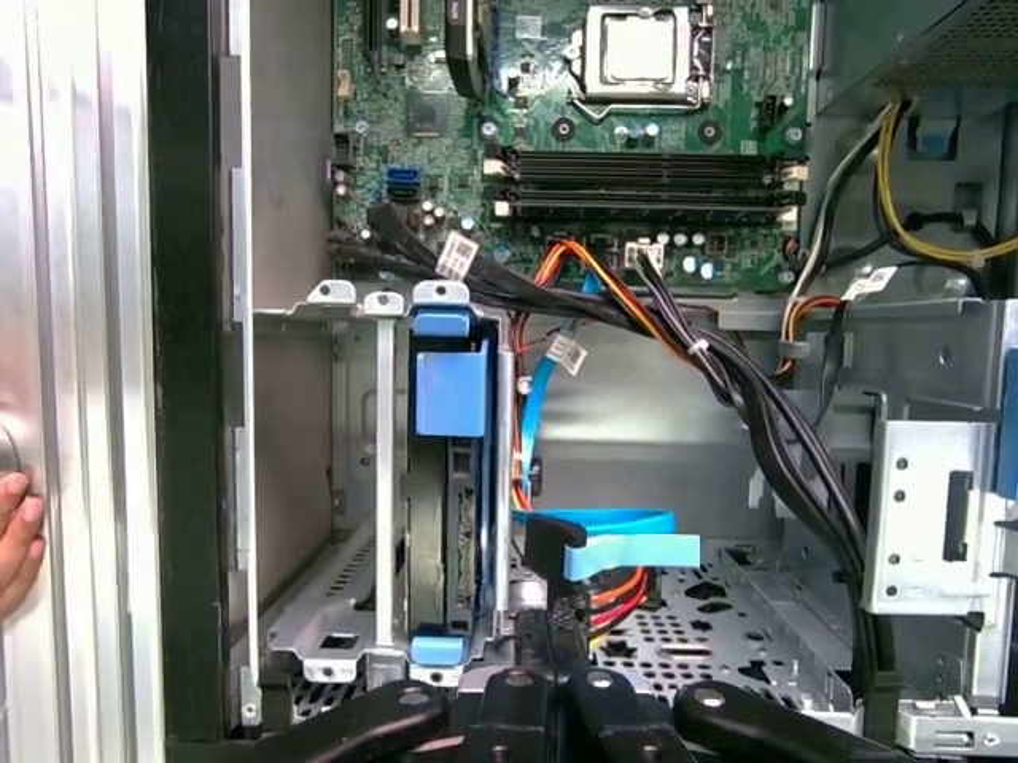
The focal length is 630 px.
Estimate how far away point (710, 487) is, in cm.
35.6
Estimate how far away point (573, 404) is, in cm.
35.4
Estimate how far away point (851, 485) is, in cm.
34.2
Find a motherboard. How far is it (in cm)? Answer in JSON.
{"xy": [624, 127], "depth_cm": 32.3}
